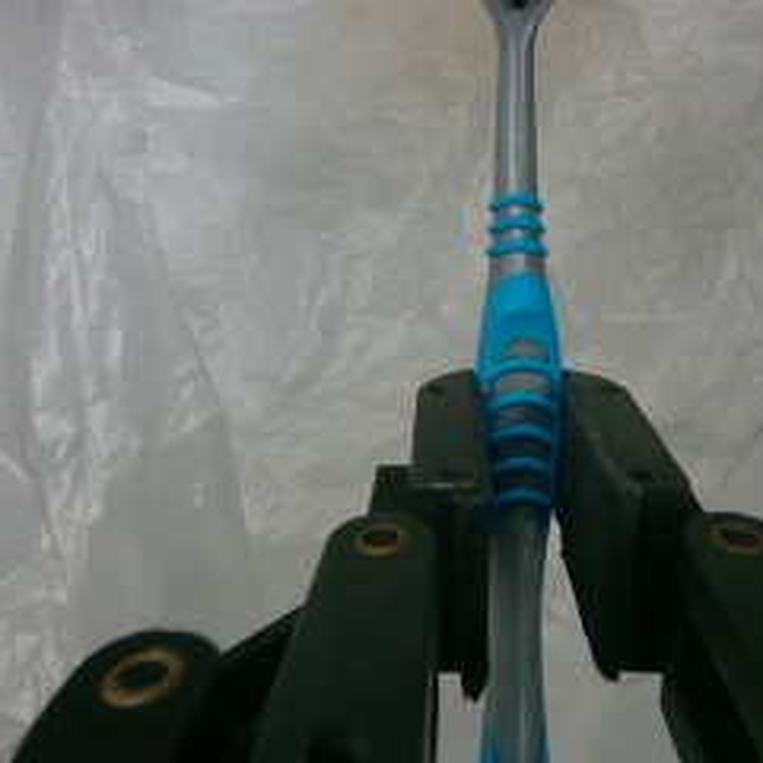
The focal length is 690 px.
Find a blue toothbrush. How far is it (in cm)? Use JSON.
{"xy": [519, 373], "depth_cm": 9.5}
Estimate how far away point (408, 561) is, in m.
0.067
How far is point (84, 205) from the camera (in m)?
0.228
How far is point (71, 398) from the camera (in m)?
0.207
